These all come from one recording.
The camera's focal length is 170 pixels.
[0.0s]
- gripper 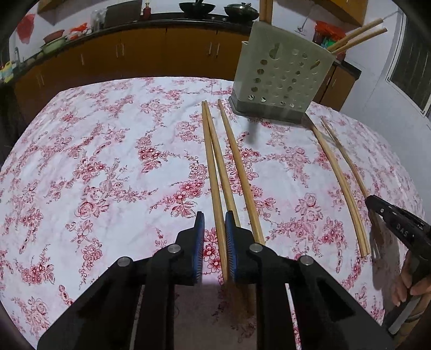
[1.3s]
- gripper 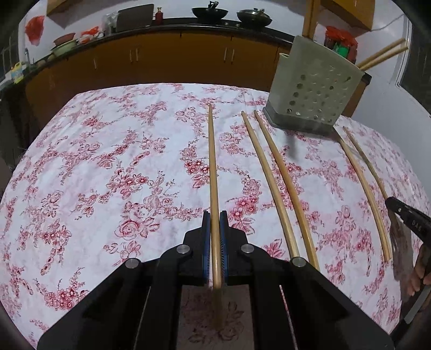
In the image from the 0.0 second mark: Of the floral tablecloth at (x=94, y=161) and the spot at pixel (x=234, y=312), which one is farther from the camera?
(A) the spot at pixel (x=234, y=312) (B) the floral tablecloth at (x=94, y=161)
(B) the floral tablecloth at (x=94, y=161)
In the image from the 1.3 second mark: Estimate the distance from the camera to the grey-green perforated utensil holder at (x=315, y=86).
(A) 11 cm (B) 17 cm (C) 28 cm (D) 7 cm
(B) 17 cm
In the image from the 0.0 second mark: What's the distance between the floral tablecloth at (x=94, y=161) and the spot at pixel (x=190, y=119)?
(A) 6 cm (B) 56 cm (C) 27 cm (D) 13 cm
(D) 13 cm
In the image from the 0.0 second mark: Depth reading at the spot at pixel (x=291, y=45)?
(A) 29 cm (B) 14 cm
(B) 14 cm
